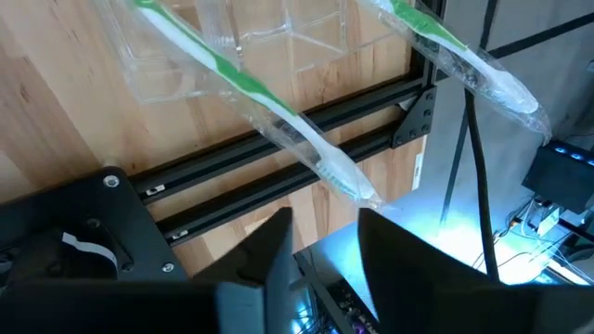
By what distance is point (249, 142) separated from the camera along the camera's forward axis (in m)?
0.264

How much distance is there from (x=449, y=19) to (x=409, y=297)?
1723 millimetres

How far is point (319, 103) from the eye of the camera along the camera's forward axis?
0.299 meters

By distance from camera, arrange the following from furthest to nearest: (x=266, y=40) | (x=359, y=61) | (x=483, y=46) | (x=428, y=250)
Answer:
(x=483, y=46), (x=359, y=61), (x=266, y=40), (x=428, y=250)

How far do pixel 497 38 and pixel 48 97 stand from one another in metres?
2.077

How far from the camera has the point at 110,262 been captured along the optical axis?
234mm

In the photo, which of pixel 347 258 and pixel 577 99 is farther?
pixel 577 99

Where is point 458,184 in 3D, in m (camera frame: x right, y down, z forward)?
(1.246, 0.120, 2.312)

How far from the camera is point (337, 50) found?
279mm

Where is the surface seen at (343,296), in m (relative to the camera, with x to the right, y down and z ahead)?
(0.284, 0.779, 1.832)

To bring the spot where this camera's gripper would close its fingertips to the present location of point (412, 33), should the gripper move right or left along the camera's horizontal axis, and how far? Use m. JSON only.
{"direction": "right", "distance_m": 0.069}

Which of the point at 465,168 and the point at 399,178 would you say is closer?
the point at 399,178

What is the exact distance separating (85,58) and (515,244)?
4.282 m

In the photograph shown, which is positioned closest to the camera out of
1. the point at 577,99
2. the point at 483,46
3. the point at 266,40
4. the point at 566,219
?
the point at 266,40

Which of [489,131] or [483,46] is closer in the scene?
[483,46]

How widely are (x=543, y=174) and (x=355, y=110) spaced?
10.431 ft

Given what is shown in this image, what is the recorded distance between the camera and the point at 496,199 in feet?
9.025

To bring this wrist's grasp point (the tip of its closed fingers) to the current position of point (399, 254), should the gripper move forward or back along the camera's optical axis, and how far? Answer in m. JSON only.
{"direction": "back", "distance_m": 0.038}

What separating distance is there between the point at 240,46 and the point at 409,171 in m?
0.297

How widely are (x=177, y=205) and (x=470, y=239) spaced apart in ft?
10.894

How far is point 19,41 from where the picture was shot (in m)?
0.175

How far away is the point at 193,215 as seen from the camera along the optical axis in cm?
27.8

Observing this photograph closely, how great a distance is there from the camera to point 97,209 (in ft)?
0.724

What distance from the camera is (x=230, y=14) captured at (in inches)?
8.70

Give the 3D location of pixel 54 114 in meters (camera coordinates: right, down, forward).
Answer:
(-0.163, -0.036, 0.200)

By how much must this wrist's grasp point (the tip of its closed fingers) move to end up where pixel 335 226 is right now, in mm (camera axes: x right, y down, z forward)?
(41, 60, 299)

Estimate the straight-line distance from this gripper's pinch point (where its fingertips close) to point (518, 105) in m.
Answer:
0.155
